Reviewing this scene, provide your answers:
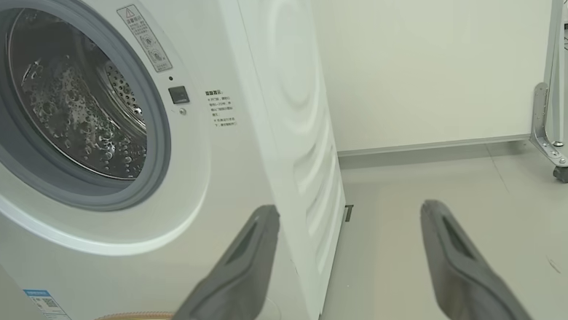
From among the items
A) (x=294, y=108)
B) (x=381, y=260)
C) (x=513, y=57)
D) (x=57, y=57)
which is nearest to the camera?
(x=294, y=108)

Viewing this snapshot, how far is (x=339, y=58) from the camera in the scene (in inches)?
39.93

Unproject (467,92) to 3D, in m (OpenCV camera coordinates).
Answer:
(0.525, -0.194, 0.967)

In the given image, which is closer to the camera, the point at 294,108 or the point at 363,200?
the point at 294,108

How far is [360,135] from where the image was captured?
43.52 inches

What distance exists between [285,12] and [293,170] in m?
0.252

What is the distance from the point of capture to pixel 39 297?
767mm

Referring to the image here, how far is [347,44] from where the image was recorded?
99.0cm

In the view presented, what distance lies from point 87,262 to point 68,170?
161mm

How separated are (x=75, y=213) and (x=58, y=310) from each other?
26.0cm

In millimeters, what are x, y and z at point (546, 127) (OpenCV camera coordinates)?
(774, -97, 947)

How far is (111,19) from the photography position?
46.5cm

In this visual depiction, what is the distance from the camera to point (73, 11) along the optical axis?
1.541 feet

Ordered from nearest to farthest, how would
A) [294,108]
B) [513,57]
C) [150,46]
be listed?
[150,46] → [294,108] → [513,57]

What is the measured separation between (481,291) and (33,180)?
703mm

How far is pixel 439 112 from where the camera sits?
1012mm

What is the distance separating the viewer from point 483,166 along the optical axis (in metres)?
1.004

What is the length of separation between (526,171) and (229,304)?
110.0 centimetres

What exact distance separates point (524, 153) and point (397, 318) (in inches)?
28.95

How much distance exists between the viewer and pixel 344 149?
3.738 feet

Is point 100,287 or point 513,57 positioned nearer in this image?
point 100,287

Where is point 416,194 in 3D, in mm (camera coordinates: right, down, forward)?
(365, 98, 954)

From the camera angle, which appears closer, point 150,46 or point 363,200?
point 150,46
